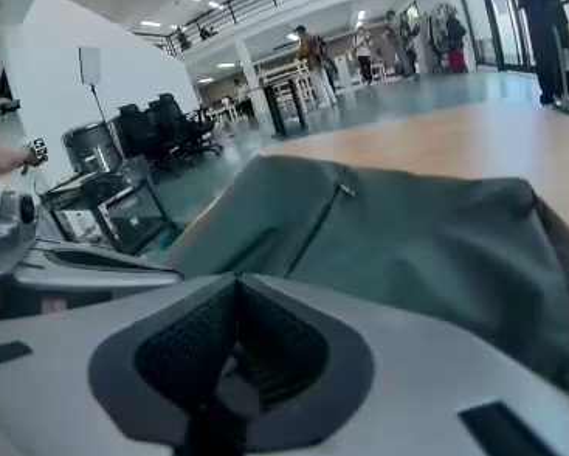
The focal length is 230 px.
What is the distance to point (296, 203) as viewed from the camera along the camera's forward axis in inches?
12.62

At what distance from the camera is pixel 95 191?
40.19 inches

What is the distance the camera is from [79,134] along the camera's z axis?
1905 mm

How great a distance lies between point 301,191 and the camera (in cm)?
32.3

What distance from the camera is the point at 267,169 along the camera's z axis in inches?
13.30

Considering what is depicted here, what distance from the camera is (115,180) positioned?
1.140 meters

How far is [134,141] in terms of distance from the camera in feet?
8.237

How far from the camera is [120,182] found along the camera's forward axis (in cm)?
117.5

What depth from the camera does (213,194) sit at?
6.456ft
